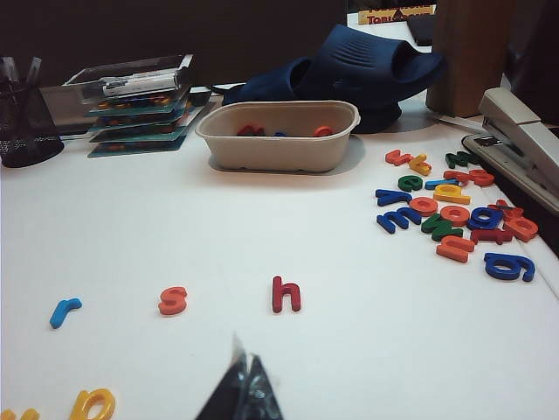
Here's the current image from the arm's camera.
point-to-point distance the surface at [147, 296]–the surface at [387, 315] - 0.181 meters.
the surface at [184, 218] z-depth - 0.397 meters.
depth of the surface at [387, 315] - 0.270 meters.
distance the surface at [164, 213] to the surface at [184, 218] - 0.027 meters.
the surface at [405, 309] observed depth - 0.274 meters.
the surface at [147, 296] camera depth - 0.310 meters.
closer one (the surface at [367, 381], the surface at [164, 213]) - The surface at [367, 381].
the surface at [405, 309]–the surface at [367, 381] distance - 0.063 meters.
